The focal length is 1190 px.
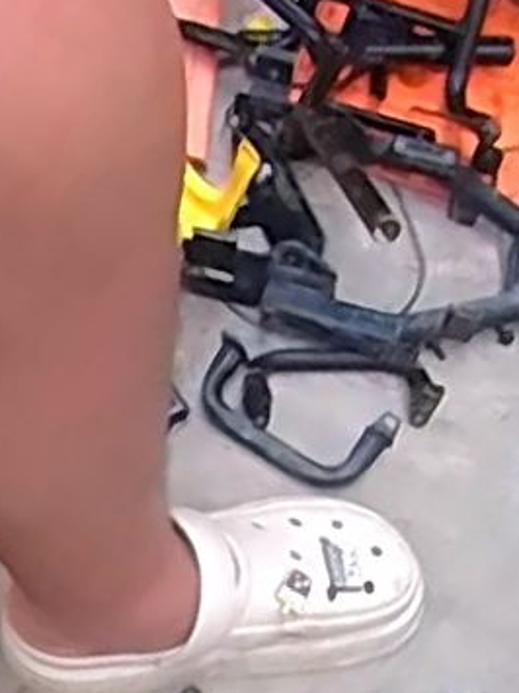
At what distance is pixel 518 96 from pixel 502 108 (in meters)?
0.018

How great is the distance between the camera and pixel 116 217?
379 mm

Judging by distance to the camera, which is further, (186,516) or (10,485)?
(186,516)

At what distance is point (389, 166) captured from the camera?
1064 millimetres

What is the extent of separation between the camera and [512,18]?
1.236 meters

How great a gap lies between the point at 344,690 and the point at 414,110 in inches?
21.77

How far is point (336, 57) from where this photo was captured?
1079mm

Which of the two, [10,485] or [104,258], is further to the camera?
[10,485]

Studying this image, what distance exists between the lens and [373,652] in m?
0.788

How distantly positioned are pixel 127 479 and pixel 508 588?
43.1 cm

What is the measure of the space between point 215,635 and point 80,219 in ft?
1.349

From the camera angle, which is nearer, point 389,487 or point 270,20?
point 389,487

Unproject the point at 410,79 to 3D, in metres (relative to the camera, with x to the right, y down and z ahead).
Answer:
(0.140, -0.249, 1.123)

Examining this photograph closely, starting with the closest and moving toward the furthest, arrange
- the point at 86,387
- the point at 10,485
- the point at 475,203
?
the point at 86,387, the point at 10,485, the point at 475,203

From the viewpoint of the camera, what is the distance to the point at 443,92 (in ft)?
3.659

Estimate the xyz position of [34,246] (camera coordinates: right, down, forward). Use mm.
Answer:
(-72, -32, 376)

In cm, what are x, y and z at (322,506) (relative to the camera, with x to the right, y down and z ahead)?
(4.3, 11.0, 81.5)

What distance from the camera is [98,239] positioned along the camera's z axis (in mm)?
381

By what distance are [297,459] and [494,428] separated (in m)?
0.170

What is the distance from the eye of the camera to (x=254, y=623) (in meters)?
0.744

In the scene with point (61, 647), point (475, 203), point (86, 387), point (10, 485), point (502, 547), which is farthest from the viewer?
point (475, 203)

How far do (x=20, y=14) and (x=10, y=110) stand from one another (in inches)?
1.07

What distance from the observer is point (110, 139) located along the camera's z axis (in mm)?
360
